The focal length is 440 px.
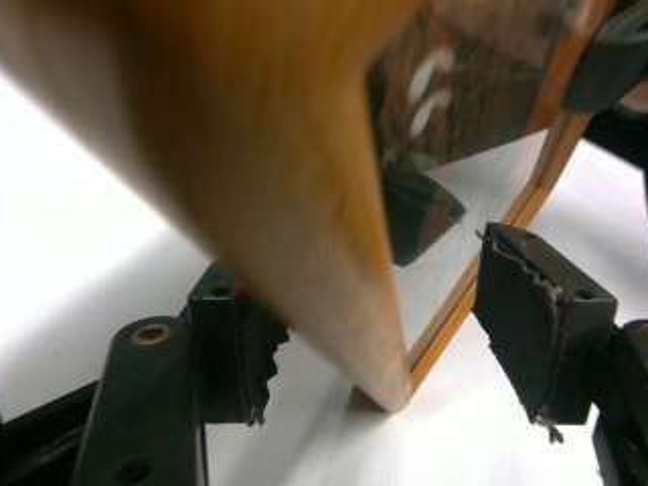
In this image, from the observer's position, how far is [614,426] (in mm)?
68

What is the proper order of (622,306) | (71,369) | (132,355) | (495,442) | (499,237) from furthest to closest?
(622,306) → (495,442) → (71,369) → (499,237) → (132,355)

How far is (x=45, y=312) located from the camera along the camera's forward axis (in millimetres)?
156

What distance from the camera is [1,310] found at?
0.499 feet

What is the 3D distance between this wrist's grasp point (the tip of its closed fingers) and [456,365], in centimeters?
10.2

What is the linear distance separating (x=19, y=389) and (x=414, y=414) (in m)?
0.13

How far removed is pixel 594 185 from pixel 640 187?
61 millimetres

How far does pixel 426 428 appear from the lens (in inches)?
6.54

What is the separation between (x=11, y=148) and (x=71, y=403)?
0.18 meters

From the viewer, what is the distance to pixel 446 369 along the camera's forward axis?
188 millimetres

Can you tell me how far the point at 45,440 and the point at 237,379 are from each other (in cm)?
2.7

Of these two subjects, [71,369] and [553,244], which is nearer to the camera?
[71,369]

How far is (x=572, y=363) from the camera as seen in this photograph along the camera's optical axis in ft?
0.24

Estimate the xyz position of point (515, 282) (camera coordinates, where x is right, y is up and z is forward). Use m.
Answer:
(0.038, -0.008, 0.086)

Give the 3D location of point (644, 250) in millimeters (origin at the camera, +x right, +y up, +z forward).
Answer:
(231, -5, 305)

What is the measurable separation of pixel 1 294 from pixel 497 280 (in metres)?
0.16

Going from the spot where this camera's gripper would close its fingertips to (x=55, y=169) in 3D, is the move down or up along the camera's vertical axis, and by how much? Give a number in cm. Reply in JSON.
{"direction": "up", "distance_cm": 4.0}

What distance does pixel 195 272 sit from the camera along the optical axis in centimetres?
18.5

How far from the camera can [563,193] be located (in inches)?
13.05

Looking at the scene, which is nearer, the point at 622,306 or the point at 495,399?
the point at 495,399

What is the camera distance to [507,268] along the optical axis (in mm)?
89

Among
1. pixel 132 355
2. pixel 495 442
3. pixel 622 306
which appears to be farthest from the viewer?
pixel 622 306

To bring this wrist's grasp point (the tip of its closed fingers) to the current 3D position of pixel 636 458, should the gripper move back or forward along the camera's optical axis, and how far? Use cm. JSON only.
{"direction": "back", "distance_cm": 5.0}

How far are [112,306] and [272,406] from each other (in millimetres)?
70

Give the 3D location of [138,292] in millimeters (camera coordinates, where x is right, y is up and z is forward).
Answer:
(-71, -19, 172)

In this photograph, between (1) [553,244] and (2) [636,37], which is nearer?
(2) [636,37]

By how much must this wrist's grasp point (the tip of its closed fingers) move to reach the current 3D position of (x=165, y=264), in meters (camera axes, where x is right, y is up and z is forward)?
(-0.080, -0.002, 0.072)
